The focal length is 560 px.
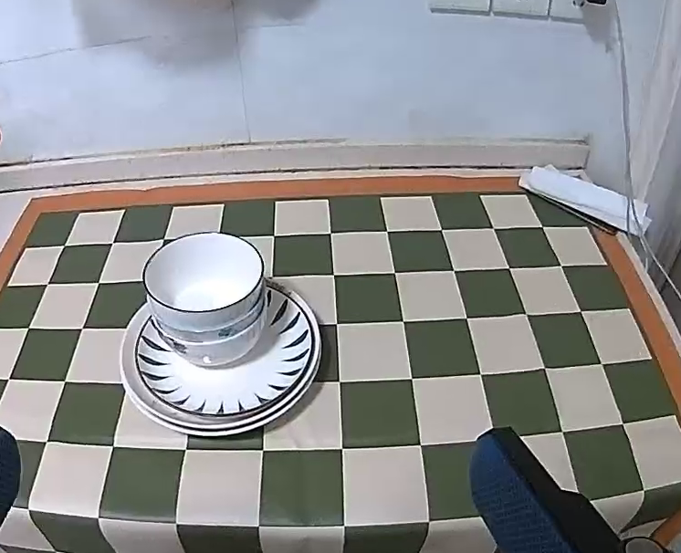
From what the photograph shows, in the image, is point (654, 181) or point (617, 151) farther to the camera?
point (617, 151)

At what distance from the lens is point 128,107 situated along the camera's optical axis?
0.77 meters

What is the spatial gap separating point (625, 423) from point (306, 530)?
1.126ft

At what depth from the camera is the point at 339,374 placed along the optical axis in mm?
577

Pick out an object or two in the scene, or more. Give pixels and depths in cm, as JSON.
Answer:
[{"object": "white power strip", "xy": [584, 195], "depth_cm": 77.0}, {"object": "green-and-cream checked counter", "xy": [474, 346], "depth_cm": 60.6}]

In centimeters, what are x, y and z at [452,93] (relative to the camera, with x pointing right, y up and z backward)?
(16.9, 26.3, -78.8)

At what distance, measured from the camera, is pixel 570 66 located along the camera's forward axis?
757mm

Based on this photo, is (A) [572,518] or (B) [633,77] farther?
(B) [633,77]

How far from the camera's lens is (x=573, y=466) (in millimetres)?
496

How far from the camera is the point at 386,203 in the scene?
79.1cm

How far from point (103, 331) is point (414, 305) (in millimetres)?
361

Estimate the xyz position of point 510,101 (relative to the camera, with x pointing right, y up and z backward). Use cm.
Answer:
(26.3, 25.8, -79.9)

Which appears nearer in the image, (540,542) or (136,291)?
(540,542)

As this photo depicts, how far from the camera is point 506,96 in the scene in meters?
0.79

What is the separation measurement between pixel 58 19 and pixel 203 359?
52.6 cm

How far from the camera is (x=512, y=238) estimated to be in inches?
29.08

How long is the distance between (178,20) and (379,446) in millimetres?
587

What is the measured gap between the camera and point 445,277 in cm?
68.2
